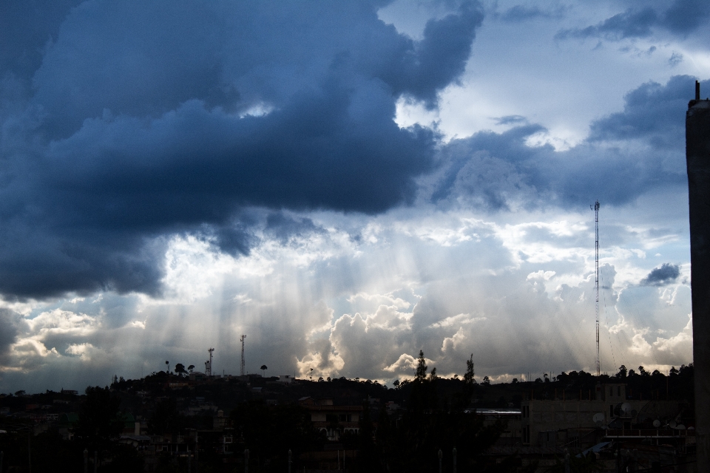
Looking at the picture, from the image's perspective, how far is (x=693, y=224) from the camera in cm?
1115

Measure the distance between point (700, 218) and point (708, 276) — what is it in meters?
0.92

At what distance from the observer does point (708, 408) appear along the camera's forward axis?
10.6 meters

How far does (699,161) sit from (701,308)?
241 centimetres

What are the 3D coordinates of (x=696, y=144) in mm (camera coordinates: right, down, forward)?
(5613, -1514, 11617)

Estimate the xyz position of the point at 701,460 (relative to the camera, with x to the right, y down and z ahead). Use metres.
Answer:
(5.27, 3.40, 10.74)

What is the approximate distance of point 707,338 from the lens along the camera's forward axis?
1087cm

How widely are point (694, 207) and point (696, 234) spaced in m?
0.46

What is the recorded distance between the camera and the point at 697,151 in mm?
11562

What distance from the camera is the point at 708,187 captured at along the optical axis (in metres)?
11.3

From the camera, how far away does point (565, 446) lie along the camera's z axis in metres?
73.1

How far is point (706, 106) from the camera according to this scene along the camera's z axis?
11.6 m

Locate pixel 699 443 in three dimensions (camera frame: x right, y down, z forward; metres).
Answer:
(5.27, 3.16, 10.80)

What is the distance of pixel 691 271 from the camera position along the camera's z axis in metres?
11.1

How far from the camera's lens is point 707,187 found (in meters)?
11.3

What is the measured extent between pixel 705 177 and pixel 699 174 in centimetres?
11
